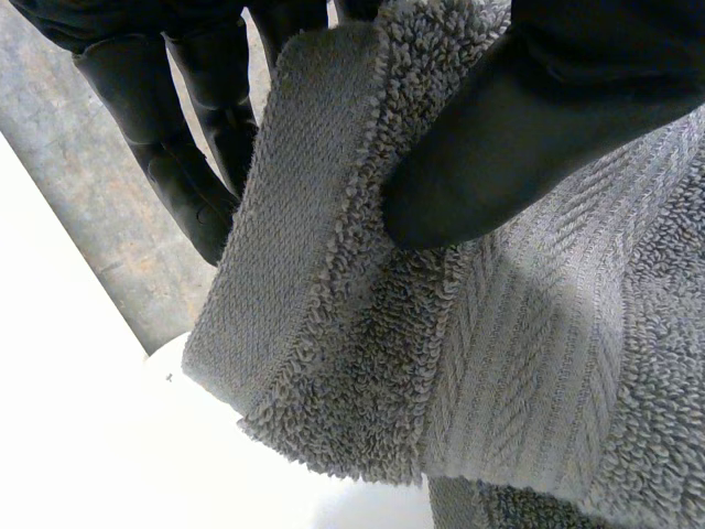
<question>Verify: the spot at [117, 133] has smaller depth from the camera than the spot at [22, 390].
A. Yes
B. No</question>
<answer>B</answer>
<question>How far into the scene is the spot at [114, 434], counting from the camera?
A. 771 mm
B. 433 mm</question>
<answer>B</answer>
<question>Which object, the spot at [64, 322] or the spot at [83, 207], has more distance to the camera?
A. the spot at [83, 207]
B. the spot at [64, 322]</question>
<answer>A</answer>
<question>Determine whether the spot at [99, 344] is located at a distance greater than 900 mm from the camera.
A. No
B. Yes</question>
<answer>A</answer>
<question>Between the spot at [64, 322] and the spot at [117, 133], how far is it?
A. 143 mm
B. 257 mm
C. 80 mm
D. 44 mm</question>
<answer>B</answer>
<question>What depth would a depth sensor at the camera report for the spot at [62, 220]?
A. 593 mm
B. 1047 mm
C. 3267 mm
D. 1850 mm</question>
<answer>A</answer>
